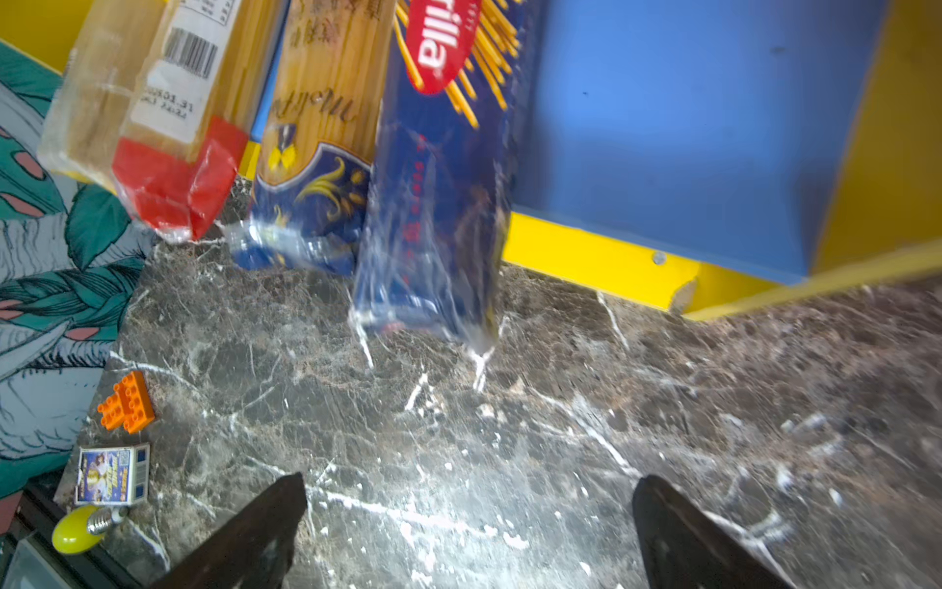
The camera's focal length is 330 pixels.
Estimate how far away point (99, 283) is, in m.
0.452
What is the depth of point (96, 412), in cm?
43.2
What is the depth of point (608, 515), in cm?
26.7
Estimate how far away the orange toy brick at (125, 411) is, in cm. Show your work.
Actual size ≈ 6.1 cm
Opposite edges: (117, 383), (132, 433)
Apparent size = √((132 − 117)² + (433 − 383)²) = 52 px
Distance = focal length × actual size / apparent size = 330 × 6.1 / 52 = 38.7 cm
